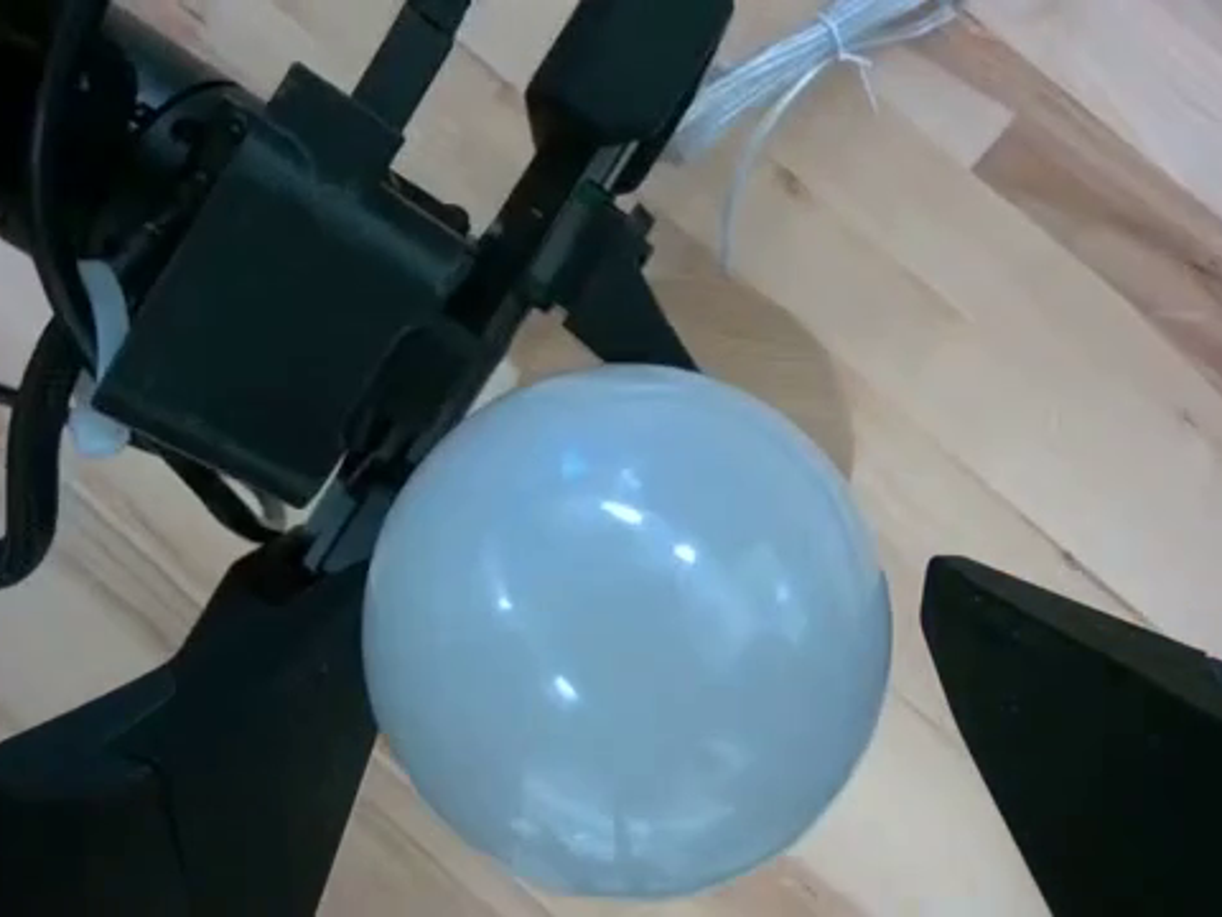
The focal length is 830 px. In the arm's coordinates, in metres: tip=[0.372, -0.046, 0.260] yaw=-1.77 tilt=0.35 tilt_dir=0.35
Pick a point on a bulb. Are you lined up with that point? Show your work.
Bulb: pixel (627, 607)
Where the gripper would land: (689, 599)
Offset right in the picture ~ -0.004 m
Offset up in the picture ~ 0.005 m
Picture right, in the arm's axes = (cos(yaw), sin(yaw)) = (cos(-1.77), sin(-1.77)) = (-0.198, -0.980)
Picture up, in the arm's axes = (-sin(yaw), cos(yaw)) = (0.980, -0.198)
Move = offset right * picture right + offset up * picture up = -0.004 * (-0.198, -0.980) + 0.005 * (0.980, -0.198) = (0.006, 0.003) m
New position = tip + move = (0.372, -0.046) + (0.006, 0.003) = (0.378, -0.043) m
Distance to move = sqrt(0.006**2 + 0.003**2) = 0.007 m
Lined up (within 0.02 m)? 0.007 < 0.02, so yes
